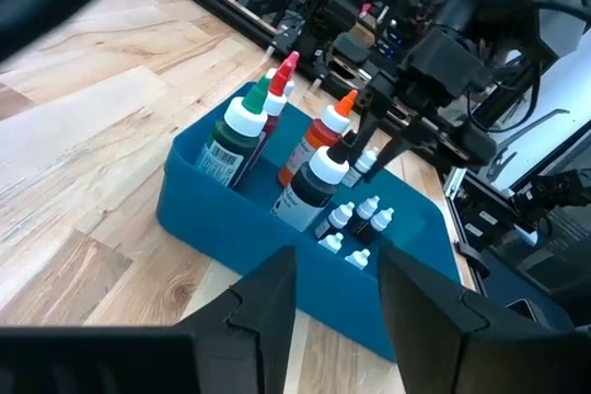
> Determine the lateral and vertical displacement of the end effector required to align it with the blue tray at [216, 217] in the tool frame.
left 7.6 cm, down 4.2 cm
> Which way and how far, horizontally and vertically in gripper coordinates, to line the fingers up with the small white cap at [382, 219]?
right 6.9 cm, down 9.5 cm
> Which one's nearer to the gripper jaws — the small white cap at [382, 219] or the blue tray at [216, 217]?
blue tray
